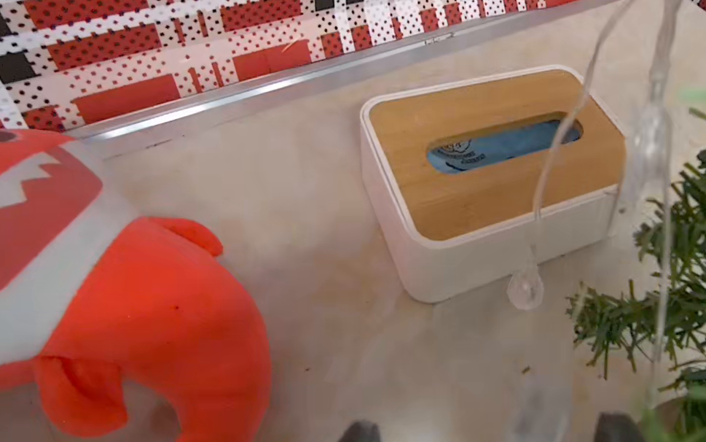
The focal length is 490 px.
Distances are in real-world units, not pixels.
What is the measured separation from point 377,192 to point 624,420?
0.251 metres

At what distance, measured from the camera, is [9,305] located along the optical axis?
246 mm

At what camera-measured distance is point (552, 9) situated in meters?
0.537

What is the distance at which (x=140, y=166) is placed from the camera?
15.42 inches

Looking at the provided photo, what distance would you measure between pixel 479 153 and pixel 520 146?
31mm

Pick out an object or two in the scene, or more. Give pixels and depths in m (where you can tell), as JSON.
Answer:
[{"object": "tissue box", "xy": [491, 157], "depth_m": 0.309}, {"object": "orange plush", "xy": [6, 263], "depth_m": 0.247}, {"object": "string light", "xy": [651, 121]}]

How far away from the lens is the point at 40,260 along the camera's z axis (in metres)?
0.249

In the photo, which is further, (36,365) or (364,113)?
(364,113)

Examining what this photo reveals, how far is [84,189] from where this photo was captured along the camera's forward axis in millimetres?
276

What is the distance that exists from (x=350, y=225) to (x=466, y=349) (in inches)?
4.45

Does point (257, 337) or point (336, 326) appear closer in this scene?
point (257, 337)

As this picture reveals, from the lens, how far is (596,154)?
306 mm

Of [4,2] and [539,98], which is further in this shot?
[4,2]

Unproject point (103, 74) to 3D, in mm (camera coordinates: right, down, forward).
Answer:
(-183, -109, 435)

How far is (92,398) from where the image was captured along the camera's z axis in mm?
257

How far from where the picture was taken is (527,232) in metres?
0.286

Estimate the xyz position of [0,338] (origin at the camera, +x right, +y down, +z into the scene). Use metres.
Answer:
(-0.134, 0.041, 0.248)

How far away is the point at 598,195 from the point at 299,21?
31.7cm
